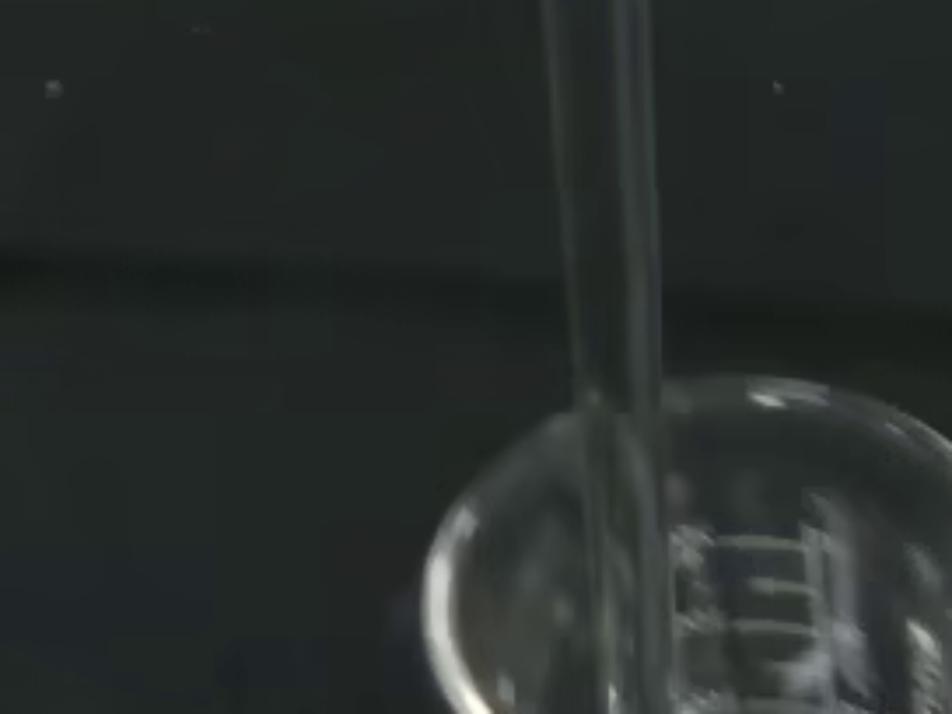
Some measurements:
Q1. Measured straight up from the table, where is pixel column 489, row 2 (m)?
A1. 0.000

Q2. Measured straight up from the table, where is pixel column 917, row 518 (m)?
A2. 0.086

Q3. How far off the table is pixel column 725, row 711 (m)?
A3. 0.039

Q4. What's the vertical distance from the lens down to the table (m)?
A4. 0.287

